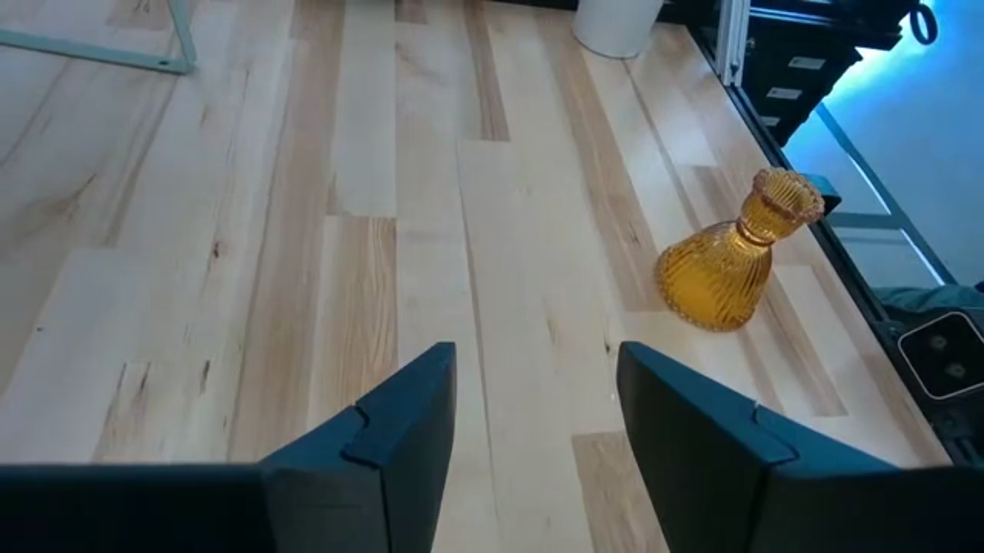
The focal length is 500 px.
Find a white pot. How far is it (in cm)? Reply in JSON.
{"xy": [612, 22], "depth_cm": 47.7}
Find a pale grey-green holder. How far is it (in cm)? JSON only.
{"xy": [25, 40], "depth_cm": 36.8}
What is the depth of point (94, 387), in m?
0.24
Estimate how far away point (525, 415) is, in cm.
26.9
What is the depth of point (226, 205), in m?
0.32
